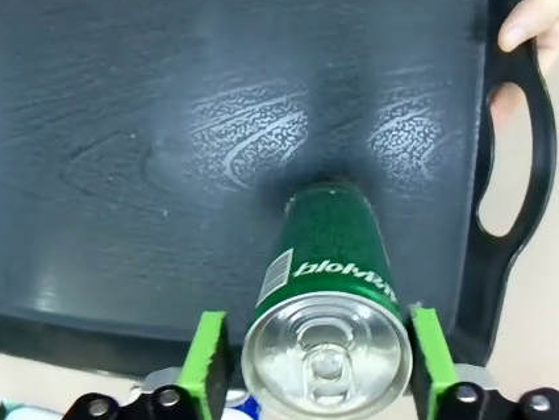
Operator: Measure how far pixel (218, 158) and the tray near (107, 52) are from each other. Report lengths in cm. A rough figure will do. Just the number.
Robot: 11
Operator: If I drew a straight line from pixel (551, 410) to pixel (271, 113), how long would it be? Report lengths in cm. A rough figure will do. Just the number.
Robot: 25
Operator: Quick one: depth of pixel (218, 158)? Report lengths in cm. A rough figure will do. Just the number.
Robot: 32
Operator: Tell me the distance between the camera and pixel (117, 236). Report lengths in cm. A rough figure will do. Just the number.
Robot: 34
Operator: Tell me how far into the scene pixel (254, 40) sits, measured from the camera. Report lengths in cm. A rough figure will do. Just the number.
Robot: 29
